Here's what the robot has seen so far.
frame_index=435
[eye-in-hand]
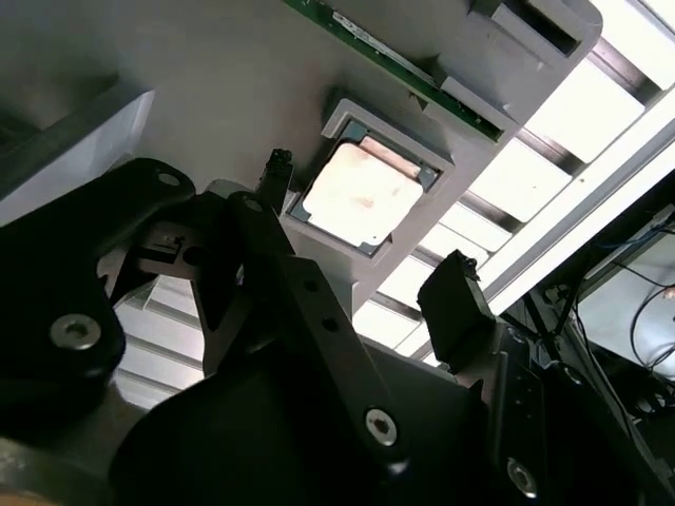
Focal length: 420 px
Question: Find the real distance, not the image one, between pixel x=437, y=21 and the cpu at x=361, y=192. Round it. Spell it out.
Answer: seven centimetres

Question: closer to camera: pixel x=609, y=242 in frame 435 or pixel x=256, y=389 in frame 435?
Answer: pixel x=256, y=389 in frame 435

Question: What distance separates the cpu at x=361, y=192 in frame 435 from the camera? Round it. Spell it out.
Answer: eighteen centimetres

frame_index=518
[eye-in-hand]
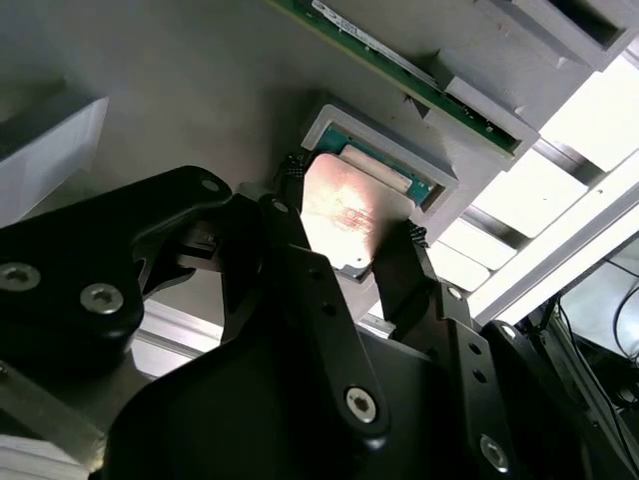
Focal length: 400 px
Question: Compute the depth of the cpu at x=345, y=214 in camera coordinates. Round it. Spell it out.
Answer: fifteen centimetres

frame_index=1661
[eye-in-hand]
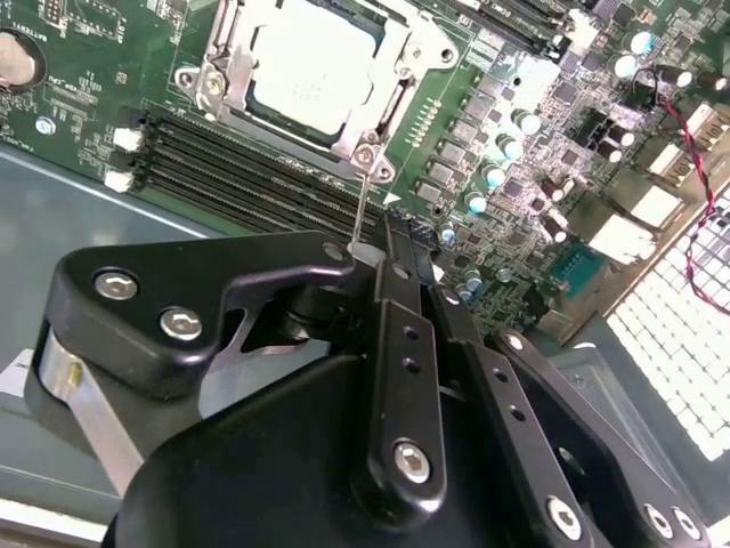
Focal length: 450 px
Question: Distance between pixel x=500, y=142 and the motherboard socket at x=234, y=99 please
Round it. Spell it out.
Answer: twelve centimetres

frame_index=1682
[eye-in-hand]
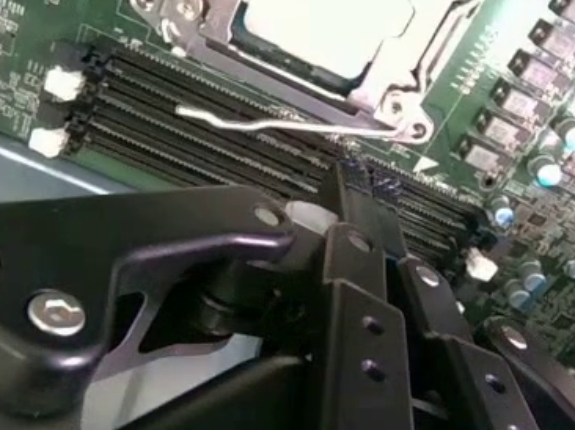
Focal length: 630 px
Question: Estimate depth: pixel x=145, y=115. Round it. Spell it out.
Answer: twenty-one centimetres

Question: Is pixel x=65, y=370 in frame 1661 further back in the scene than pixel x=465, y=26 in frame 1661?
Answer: no

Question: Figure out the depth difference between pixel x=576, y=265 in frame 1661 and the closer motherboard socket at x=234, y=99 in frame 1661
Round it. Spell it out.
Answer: four centimetres

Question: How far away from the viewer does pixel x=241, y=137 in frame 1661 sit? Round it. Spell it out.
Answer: twenty centimetres

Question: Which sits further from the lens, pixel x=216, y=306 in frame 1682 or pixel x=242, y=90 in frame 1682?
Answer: pixel x=242, y=90 in frame 1682

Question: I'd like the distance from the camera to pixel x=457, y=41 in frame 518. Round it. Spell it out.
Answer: thirteen centimetres

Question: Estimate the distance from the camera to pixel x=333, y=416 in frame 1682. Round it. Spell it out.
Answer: seven centimetres

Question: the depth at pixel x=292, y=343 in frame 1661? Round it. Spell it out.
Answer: eleven centimetres

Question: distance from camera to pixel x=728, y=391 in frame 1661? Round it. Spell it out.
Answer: fifteen centimetres

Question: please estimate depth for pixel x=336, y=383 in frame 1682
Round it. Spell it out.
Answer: eight centimetres

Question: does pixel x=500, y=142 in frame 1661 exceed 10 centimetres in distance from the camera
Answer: yes

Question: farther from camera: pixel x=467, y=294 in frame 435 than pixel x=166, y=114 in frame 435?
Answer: no

